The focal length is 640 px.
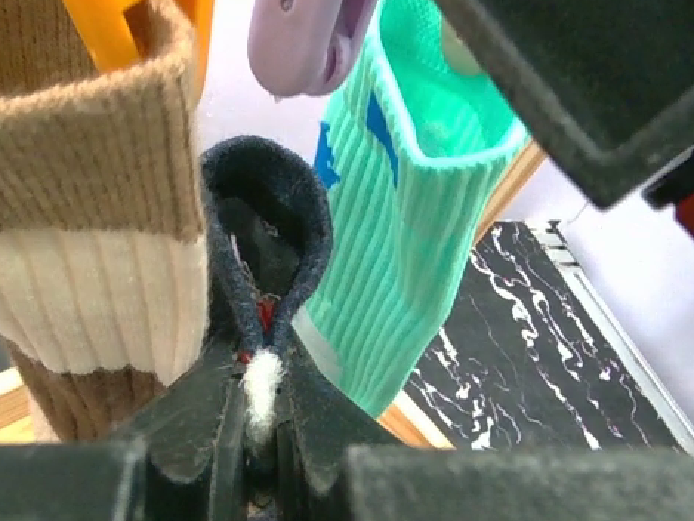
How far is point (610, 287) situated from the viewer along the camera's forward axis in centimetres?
85.7

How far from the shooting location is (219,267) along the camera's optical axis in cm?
12.1

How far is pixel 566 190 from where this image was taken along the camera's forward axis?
0.856 meters

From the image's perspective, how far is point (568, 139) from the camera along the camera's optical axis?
60 mm

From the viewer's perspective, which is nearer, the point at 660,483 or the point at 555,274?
the point at 660,483

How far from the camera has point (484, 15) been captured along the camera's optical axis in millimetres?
66

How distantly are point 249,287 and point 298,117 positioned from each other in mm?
501

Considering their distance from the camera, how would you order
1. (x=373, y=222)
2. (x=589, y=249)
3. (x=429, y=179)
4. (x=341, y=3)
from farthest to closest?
(x=589, y=249)
(x=373, y=222)
(x=429, y=179)
(x=341, y=3)

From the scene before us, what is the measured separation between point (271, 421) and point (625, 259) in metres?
0.823

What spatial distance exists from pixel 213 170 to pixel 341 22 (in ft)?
0.138

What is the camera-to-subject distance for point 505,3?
0.066 m

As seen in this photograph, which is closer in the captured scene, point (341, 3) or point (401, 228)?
point (341, 3)

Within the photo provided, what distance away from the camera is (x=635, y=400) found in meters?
0.714

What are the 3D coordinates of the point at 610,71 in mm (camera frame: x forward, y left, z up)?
(60, -23, 17)

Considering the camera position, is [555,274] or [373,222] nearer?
[373,222]

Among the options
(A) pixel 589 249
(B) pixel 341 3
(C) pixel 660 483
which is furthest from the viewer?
(A) pixel 589 249

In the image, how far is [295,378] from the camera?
0.105 metres

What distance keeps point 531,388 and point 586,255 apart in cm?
29.1

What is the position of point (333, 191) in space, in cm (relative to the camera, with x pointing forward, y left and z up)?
(15.3, 0.4, 1.6)

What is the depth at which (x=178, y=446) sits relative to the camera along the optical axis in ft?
0.250

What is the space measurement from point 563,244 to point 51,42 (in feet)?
2.846

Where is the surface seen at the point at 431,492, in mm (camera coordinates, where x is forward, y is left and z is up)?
(33, -4, -12)
